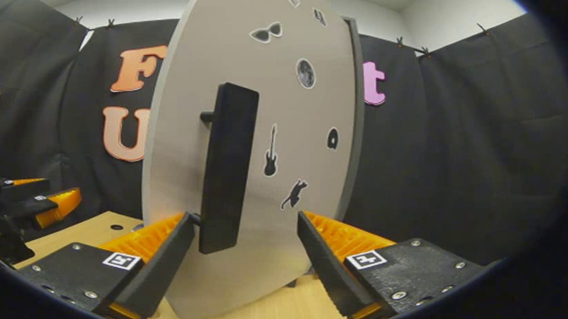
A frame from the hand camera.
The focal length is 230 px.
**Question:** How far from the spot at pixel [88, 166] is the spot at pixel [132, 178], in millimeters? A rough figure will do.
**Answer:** roughly 255 millimetres

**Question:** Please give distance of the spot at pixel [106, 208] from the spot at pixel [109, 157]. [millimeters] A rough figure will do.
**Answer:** roughly 306 millimetres

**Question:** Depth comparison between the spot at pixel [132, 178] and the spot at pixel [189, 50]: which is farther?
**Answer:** the spot at pixel [132, 178]

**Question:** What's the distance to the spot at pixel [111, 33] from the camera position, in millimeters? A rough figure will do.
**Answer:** roughly 609 millimetres

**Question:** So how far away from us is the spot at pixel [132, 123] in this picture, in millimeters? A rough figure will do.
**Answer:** roughly 720 millimetres

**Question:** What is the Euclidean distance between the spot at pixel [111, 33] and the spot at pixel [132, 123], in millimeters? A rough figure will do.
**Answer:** roughly 546 millimetres

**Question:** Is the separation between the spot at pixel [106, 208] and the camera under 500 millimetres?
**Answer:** nope

